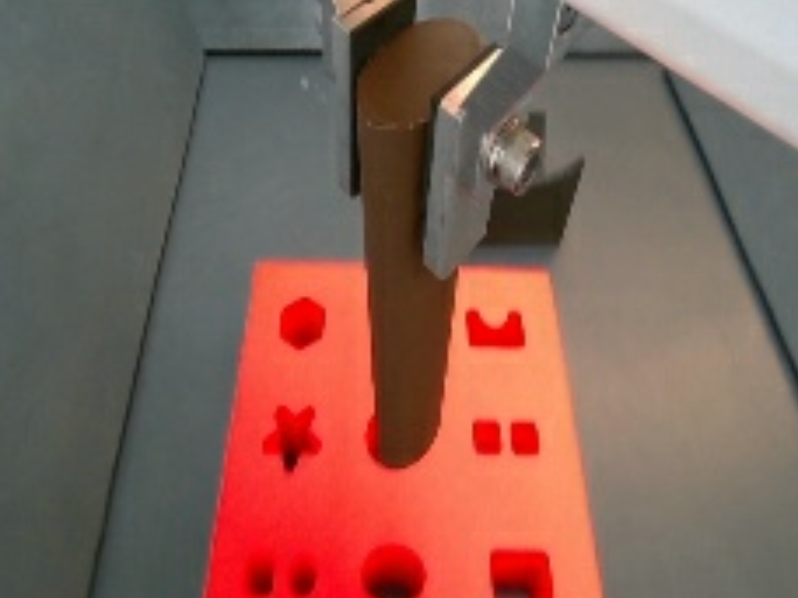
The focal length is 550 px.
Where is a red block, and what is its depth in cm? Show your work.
Location: (460, 582)
Opposite edges: (225, 484), (585, 497)
Span in pixels = sqrt((585 - 225)^2 + (497 - 484)^2) = 360 px
Actual span ≈ 22.5 cm
Distance = focal length * actual span / span in pixels = 550 * 22.5 / 360 = 34.4 cm
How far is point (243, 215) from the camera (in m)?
0.520
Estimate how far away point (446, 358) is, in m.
0.197
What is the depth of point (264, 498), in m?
0.339
